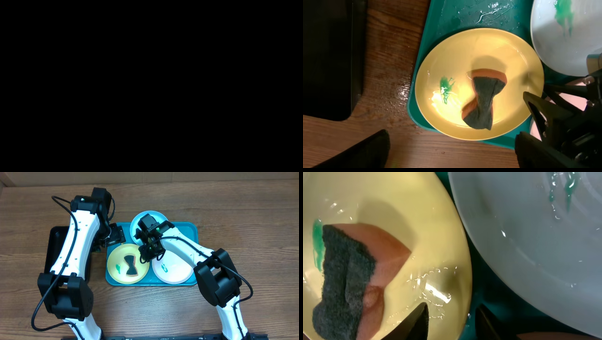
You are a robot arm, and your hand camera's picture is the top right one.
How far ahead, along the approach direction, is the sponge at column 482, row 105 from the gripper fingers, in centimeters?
11.2 cm
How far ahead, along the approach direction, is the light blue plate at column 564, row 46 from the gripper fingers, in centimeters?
14.5 cm
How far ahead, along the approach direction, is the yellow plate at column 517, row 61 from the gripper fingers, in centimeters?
14.1 cm
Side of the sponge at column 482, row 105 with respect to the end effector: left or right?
Right
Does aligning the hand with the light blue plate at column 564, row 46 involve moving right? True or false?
True
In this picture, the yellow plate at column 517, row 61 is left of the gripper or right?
Right
